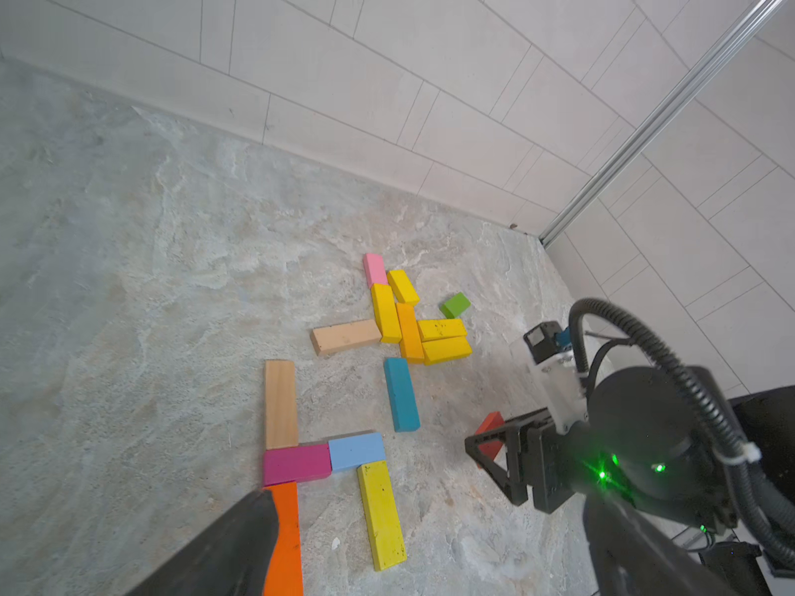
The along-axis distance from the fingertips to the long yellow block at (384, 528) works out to 132 millimeters.
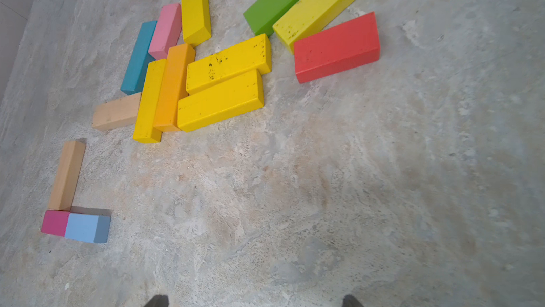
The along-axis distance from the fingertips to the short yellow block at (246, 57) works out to 172 millimeters.
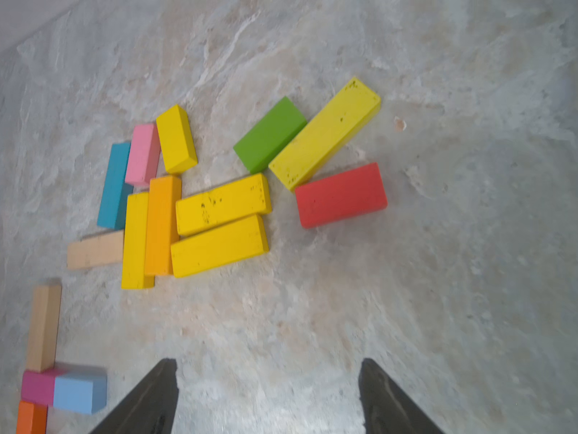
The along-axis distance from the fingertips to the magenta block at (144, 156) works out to 199 millimeters.
